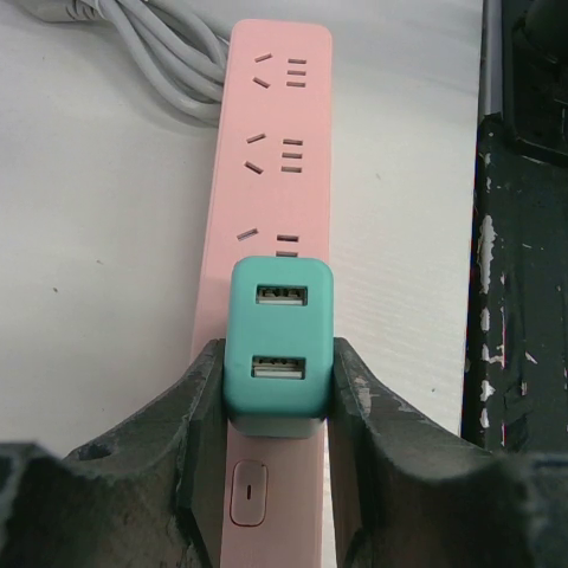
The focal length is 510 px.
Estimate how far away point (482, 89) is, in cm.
32.0
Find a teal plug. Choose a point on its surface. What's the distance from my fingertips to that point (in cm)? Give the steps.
Where the fingertips would meet: pixel (280, 349), depth ≈ 14.9 cm
Teal plug: pixel (281, 318), depth ≈ 12.2 cm
Ahead = object depth - fingertip depth = 12.2 - 14.9 = -2.7 cm
Right of the fingertips ≈ 0.0 cm
Down from the fingertips ≈ -1.1 cm
Straight-line distance = √(ahead² + right² + down²) = √((-2.7)² + 0.0² + (-1.1)²) = 2.9 cm
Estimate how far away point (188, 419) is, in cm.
8.8
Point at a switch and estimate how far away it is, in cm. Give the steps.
Location: (249, 470)
Edge pixels: (249, 460), (249, 525)
Size in the image = 525 - 460 = 65 px
Physical size ≈ 1.7 cm
Depth = focal length × physical size / size in the image = 510 × 1.7 / 65 = 13.3 cm
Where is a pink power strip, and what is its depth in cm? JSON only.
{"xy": [273, 142], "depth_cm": 19.8}
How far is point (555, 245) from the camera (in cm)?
26.1
